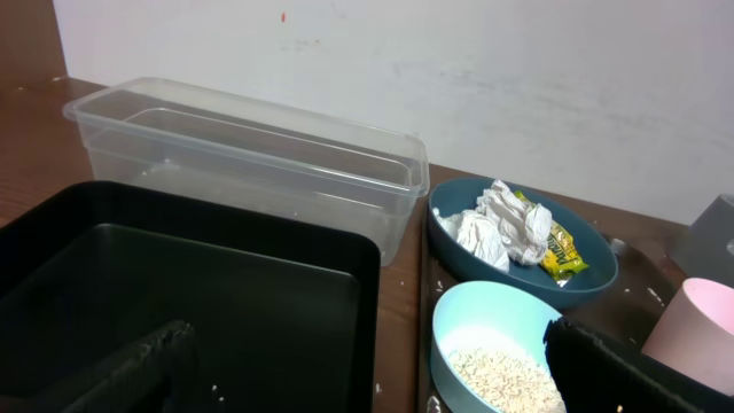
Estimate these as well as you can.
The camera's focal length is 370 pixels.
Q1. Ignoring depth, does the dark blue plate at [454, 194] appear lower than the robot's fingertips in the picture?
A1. Nope

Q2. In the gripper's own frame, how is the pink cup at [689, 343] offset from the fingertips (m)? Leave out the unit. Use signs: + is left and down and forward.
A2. (-0.245, 0.145, 0.137)

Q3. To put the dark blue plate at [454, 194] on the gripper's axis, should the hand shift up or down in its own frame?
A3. down

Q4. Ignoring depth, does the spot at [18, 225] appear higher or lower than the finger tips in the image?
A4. Higher

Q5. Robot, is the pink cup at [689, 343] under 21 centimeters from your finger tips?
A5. Nope

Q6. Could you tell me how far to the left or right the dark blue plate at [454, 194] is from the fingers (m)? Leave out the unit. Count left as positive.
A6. -0.104

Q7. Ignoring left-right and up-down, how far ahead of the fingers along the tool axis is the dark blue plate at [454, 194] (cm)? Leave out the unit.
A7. 34.5

